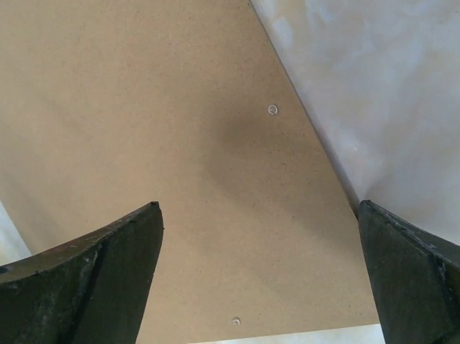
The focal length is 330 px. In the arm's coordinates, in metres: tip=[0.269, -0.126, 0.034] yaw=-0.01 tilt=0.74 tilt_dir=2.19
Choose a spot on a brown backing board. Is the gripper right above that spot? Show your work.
Brown backing board: pixel (117, 78)
Where the gripper would land: (281, 192)
Gap right in the picture ≈ -0.105 m
Gap up in the picture ≈ 0.053 m
Picture right, in the arm's axes = (cos(yaw), sin(yaw)) = (cos(-0.01), sin(-0.01)) = (1.000, -0.010)
Picture up, in the arm's axes = (-sin(yaw), cos(yaw)) = (0.010, 1.000)
Move = gap right × picture right + gap up × picture up = -0.105 × (1.000, -0.010) + 0.053 × (0.010, 1.000) = (-0.104, 0.054) m
Target = tip + move = (0.269, -0.126) + (-0.104, 0.054) = (0.165, -0.072) m
Distance to move = √((-0.104)² + 0.054²) = 0.117 m
Lined up (within 0.02 m)? 0.117 ≥ 0.02, so no
